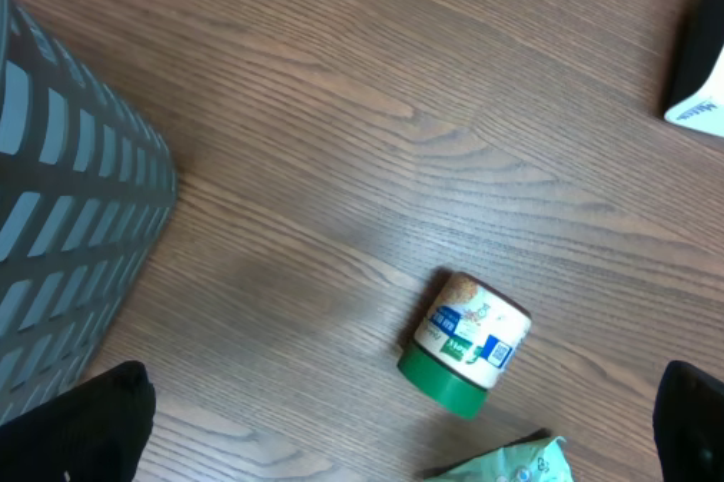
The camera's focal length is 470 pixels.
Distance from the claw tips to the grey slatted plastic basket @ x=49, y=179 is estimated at 13.4 cm.
